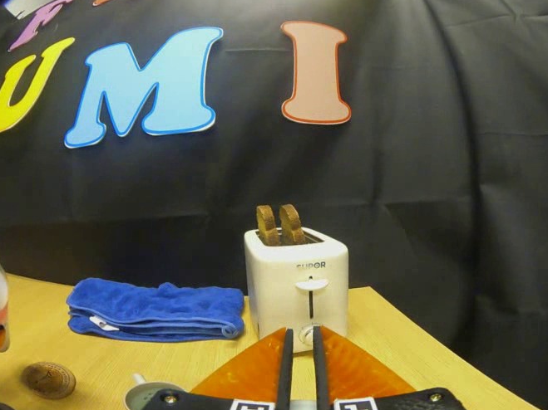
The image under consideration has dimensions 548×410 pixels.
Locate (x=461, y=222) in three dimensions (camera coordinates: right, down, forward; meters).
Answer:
(0.369, 0.035, 0.432)

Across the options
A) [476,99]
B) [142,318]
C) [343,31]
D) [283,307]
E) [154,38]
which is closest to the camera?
[283,307]

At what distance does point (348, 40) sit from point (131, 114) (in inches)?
21.70

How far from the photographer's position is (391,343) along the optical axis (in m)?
0.294

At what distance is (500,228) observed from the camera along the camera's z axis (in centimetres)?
35.3

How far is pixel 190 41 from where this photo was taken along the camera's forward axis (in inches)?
18.71

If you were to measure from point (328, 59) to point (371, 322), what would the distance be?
631 millimetres

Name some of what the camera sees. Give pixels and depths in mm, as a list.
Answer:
- toaster (298, 288): 291 mm

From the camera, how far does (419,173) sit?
505mm

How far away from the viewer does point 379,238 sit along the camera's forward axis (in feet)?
1.795

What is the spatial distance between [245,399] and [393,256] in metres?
0.538

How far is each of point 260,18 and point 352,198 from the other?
553 mm

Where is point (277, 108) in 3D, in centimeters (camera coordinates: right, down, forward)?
(0.4, -22.7, 51.6)

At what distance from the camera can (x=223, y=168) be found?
49.8 cm

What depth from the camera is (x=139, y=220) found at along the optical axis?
0.477 meters

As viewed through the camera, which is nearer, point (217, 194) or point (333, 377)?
point (333, 377)

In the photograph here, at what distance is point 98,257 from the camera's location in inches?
18.55

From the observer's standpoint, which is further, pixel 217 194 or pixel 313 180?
pixel 313 180
